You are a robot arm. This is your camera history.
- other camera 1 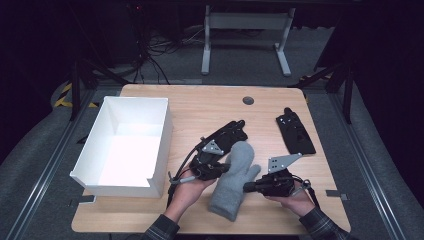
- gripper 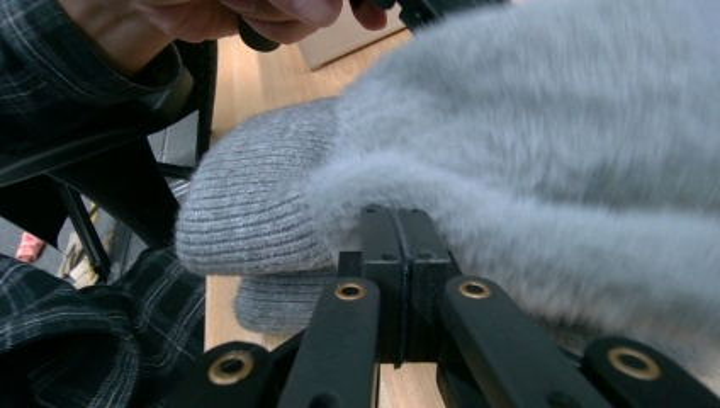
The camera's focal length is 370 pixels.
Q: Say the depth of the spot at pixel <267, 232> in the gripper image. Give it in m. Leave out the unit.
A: 0.131
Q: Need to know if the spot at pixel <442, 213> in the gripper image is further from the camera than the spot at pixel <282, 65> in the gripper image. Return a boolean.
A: false
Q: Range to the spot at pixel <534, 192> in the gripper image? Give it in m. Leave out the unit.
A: 0.116
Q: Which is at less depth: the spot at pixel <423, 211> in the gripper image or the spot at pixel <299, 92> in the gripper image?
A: spot at pixel <423, 211> in the gripper image
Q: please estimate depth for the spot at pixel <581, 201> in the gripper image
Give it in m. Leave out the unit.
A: 0.114
